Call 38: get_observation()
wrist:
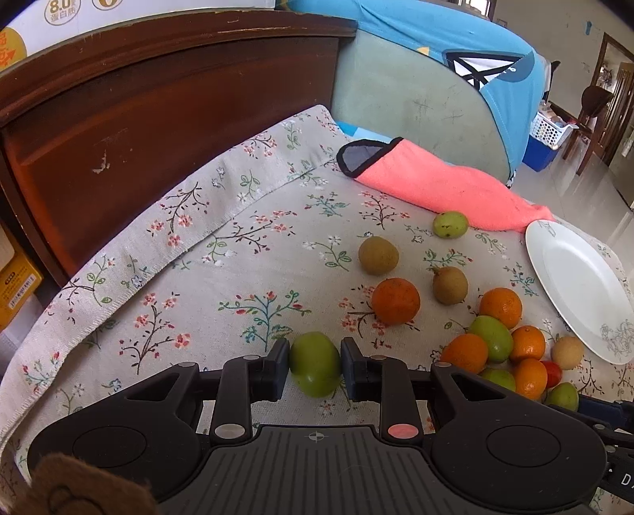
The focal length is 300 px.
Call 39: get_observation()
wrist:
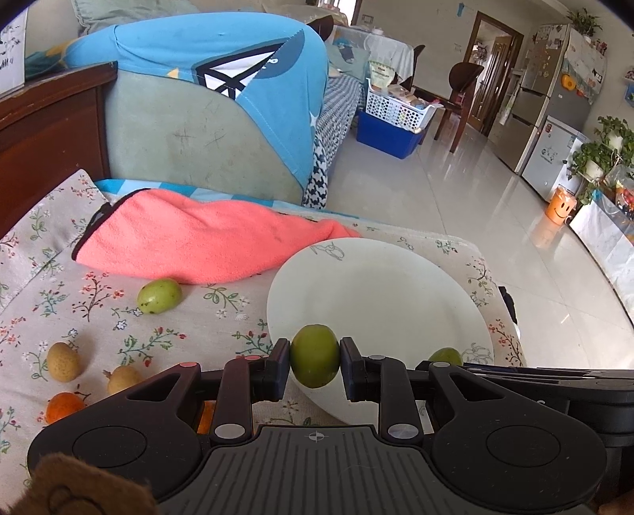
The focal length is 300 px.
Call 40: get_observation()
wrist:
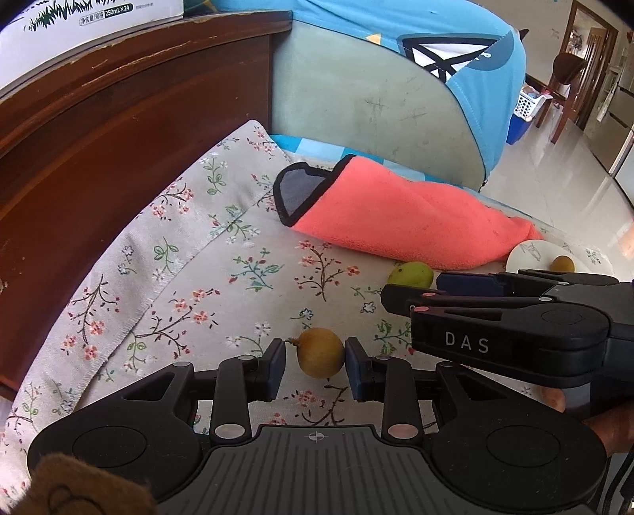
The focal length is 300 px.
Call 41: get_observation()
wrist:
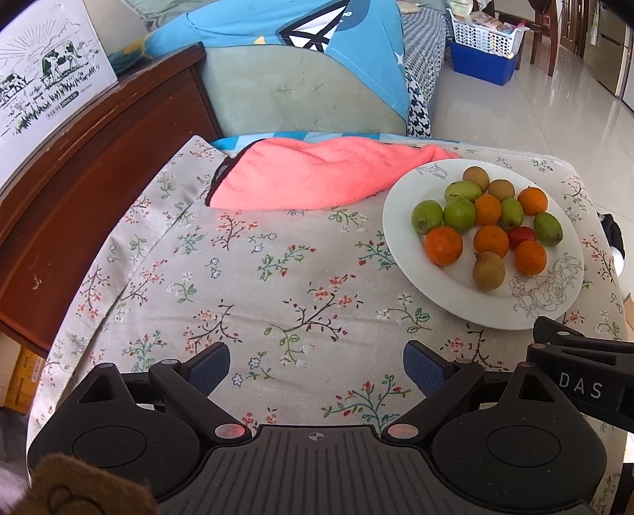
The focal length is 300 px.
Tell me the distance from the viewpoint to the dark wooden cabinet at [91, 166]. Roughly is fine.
Looking through the camera, the dark wooden cabinet at [91, 166] is about 26 centimeters away.
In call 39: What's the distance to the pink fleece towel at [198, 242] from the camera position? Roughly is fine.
The range from the camera to the pink fleece towel at [198, 242] is 25 centimeters.
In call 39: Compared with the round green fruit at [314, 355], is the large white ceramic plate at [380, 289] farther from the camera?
Yes.
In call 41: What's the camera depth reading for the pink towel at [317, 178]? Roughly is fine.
From where the picture was taken, the pink towel at [317, 178] is about 30 centimeters away.
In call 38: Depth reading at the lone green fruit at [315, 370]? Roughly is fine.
The distance from the camera to the lone green fruit at [315, 370] is 13 centimeters.
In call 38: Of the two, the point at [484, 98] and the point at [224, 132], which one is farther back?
Of the point at [484, 98] and the point at [224, 132], the one with the larger depth is the point at [484, 98].
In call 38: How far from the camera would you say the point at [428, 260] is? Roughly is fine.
Seen from the camera, the point at [428, 260] lies at a depth of 24 centimeters.
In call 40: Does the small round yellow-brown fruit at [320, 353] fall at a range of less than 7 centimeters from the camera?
No.
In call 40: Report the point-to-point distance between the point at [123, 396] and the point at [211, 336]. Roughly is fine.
The distance separating the point at [123, 396] and the point at [211, 336] is roughly 12 centimeters.
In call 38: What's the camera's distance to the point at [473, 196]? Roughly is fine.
The point at [473, 196] appears at a camera distance of 28 centimeters.
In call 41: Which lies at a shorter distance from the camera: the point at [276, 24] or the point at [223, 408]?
Comparing how far the point at [276, 24] and the point at [223, 408] are from the camera, the nearer is the point at [223, 408].
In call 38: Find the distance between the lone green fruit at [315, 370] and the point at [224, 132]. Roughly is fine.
The lone green fruit at [315, 370] and the point at [224, 132] sit about 24 centimeters from each other.
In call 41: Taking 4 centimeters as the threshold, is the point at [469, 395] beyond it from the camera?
Yes.
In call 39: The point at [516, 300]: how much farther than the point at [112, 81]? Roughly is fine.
Behind the point at [112, 81], at a greater camera distance, sits the point at [516, 300], by 60 centimeters.
